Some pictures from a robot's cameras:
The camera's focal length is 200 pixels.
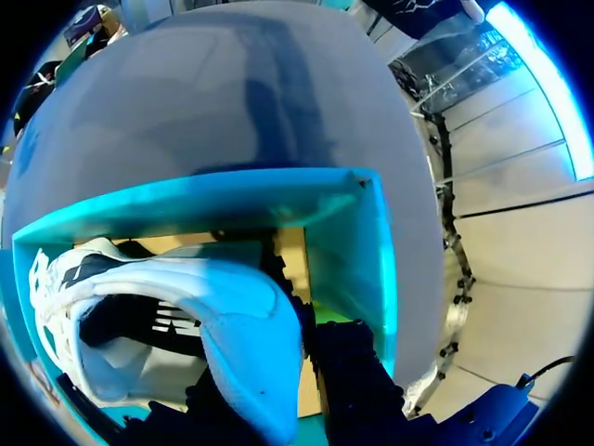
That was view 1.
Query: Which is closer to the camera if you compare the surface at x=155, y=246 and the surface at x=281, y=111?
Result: the surface at x=155, y=246
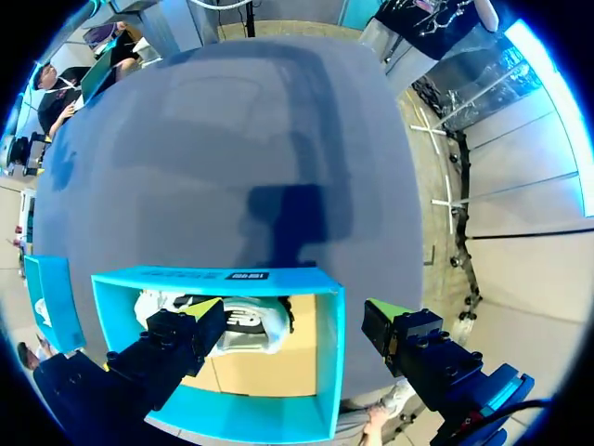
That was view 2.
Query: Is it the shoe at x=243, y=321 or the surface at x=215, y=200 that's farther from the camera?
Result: the surface at x=215, y=200
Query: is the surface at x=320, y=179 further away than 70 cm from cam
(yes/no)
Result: no
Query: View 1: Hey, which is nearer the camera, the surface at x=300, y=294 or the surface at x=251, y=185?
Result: the surface at x=251, y=185
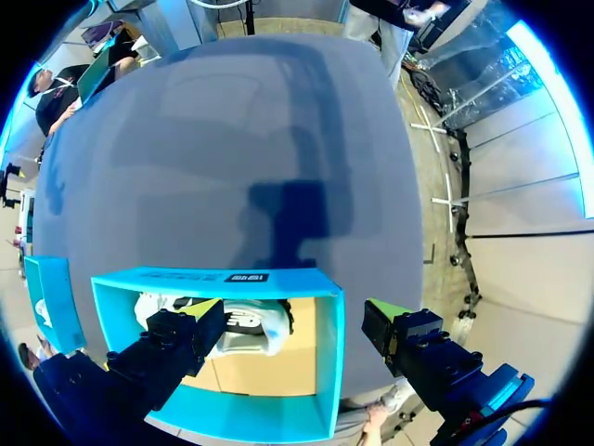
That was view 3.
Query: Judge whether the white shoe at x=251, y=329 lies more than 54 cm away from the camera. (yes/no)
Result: no
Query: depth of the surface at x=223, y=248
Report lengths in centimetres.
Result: 32.6 cm
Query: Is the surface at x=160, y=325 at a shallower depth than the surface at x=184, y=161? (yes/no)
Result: yes
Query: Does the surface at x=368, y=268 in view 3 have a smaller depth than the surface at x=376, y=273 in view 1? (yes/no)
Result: no
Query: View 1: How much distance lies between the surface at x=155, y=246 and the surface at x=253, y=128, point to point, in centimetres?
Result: 18.5 cm
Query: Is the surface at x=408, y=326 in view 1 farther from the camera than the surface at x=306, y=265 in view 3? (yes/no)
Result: no
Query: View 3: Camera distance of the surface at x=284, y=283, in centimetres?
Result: 22.7 cm
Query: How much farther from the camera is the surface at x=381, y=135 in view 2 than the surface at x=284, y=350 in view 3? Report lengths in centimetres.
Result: 4.8 cm
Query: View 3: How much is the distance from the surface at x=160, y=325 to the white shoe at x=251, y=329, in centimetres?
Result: 24.2 cm
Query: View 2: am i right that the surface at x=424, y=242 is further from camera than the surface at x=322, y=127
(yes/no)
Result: yes
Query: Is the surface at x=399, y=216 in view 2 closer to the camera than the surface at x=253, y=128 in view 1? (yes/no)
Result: no
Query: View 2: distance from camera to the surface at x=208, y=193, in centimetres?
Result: 33.2 cm
